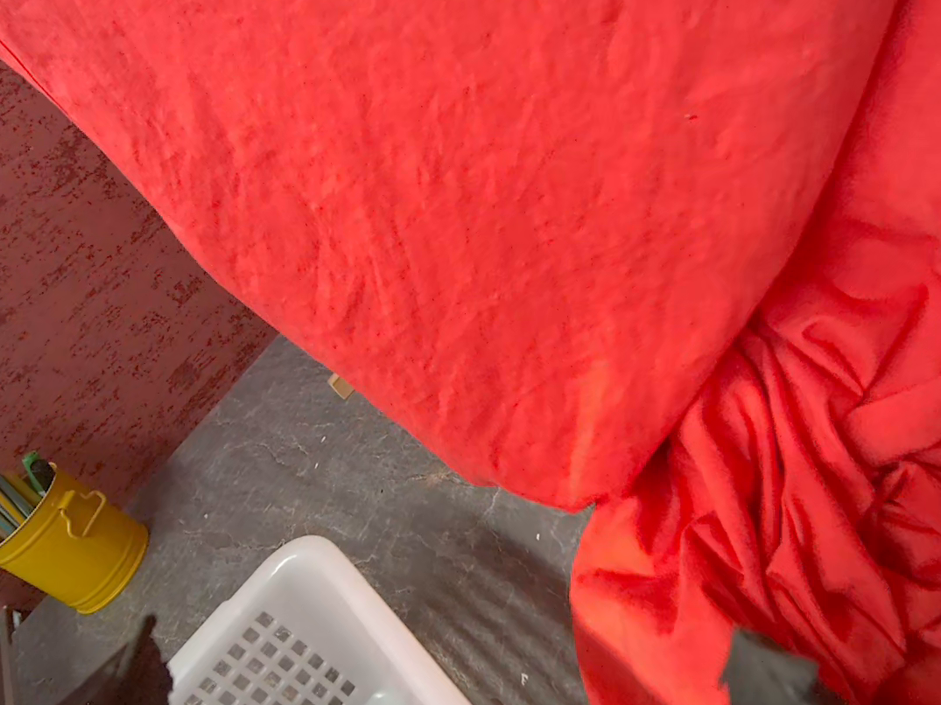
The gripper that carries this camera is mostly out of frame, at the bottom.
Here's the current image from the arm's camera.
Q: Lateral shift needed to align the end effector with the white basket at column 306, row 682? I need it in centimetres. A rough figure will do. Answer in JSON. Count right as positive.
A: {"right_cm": -8}
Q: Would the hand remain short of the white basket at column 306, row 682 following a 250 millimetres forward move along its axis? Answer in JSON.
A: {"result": false}
